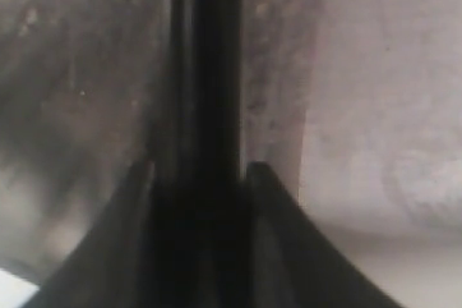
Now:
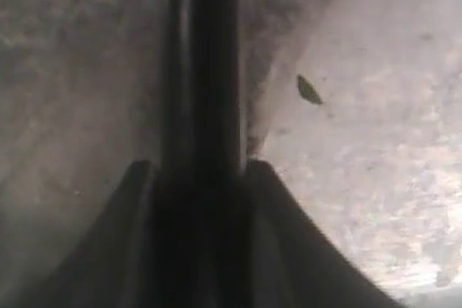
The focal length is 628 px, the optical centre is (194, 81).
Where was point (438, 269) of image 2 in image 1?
out of view
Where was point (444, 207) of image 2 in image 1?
out of view
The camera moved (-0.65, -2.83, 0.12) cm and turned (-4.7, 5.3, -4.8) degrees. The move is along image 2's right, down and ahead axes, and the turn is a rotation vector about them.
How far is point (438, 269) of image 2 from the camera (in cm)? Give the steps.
Match in image 1: out of view, so can't triangulate
Depth ~ 12.8 cm
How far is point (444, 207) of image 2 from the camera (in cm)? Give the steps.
Match in image 1: out of view, so can't triangulate
Depth ~ 12.2 cm
